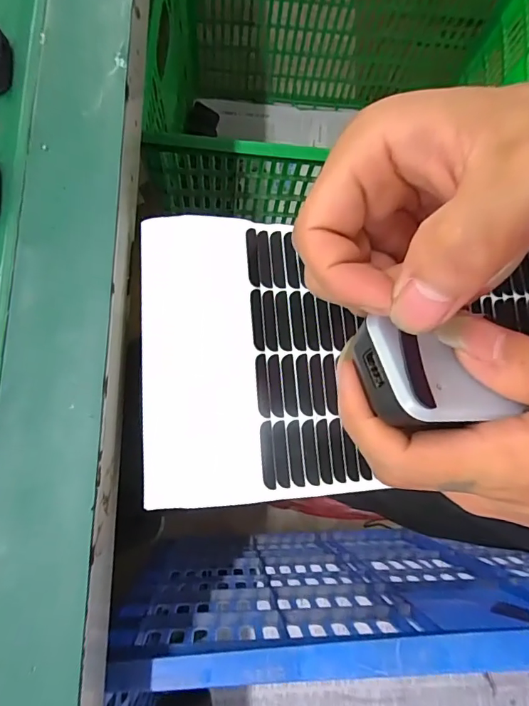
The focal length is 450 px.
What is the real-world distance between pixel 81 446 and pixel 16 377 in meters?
0.05

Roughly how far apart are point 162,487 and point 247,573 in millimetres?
311

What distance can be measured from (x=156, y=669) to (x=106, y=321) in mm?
221

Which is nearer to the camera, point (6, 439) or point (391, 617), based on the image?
point (6, 439)

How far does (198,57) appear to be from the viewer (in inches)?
38.54

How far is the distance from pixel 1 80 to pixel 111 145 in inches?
3.17

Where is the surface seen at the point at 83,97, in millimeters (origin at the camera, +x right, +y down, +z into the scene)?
(-109, -152, 255)

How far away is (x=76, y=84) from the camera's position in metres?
0.26

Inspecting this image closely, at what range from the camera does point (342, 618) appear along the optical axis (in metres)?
0.38

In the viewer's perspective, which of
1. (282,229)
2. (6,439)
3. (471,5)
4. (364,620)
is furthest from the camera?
(471,5)

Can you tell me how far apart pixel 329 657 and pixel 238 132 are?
1082 mm

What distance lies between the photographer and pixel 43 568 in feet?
0.67

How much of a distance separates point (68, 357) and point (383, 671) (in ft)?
0.89

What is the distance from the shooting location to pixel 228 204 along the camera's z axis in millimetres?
807

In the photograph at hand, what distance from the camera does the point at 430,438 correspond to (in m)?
0.15

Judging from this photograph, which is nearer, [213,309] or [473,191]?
[473,191]

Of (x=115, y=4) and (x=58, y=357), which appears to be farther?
(x=115, y=4)

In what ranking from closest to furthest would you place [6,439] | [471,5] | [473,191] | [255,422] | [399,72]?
[473,191] < [6,439] < [255,422] < [471,5] < [399,72]

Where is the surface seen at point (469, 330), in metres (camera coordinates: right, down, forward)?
(0.069, -0.008, 0.159)

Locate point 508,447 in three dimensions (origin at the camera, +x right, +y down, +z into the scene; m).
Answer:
(0.077, 0.030, 0.150)

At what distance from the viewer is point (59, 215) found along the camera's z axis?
0.773 ft

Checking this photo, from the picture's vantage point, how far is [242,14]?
88.8 centimetres

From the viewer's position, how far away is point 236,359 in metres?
0.26
